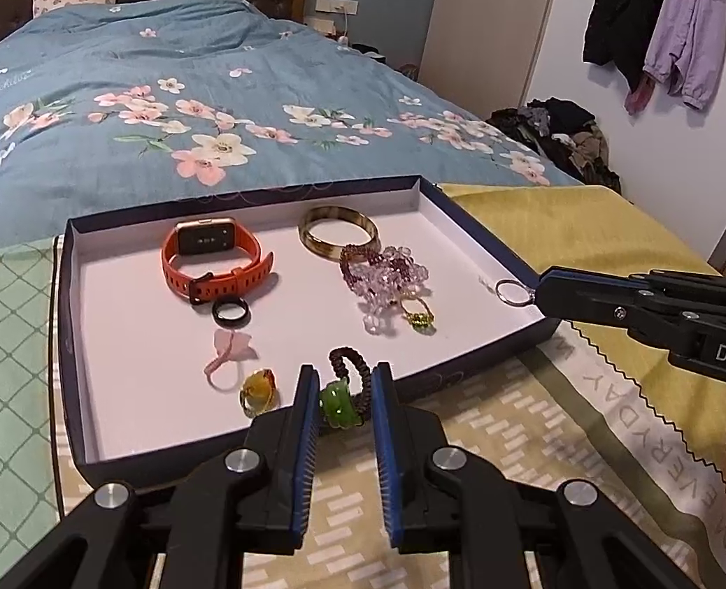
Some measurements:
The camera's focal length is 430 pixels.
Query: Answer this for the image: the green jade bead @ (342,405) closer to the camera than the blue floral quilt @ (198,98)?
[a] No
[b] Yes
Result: [b]
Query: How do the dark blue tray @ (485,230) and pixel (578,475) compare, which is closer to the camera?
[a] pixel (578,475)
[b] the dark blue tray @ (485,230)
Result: [a]
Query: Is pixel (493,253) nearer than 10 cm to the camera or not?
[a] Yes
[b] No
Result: [b]
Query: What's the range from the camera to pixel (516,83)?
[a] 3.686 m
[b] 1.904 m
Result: [b]
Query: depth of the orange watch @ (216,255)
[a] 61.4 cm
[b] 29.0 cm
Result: [b]
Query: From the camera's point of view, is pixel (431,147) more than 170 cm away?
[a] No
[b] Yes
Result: [a]
